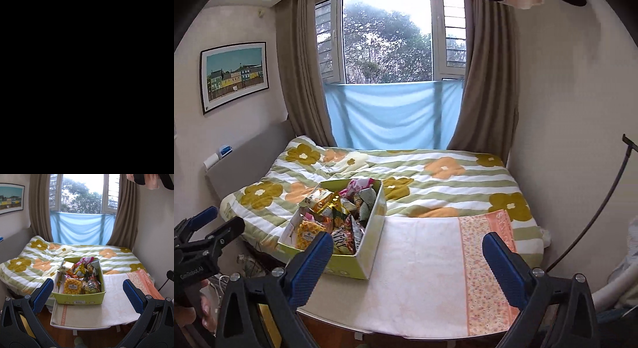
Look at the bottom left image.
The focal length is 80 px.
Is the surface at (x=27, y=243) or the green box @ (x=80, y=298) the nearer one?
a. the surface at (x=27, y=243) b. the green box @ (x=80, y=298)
b. the green box @ (x=80, y=298)
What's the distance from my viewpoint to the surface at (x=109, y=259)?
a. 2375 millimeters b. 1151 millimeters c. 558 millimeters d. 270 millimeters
b. 1151 millimeters
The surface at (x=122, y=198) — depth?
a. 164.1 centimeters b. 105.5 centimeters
b. 105.5 centimeters
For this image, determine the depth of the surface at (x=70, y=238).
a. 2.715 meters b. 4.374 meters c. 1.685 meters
c. 1.685 meters
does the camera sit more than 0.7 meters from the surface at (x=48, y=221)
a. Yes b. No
a. Yes
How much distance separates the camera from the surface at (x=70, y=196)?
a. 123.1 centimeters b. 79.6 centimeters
a. 123.1 centimeters
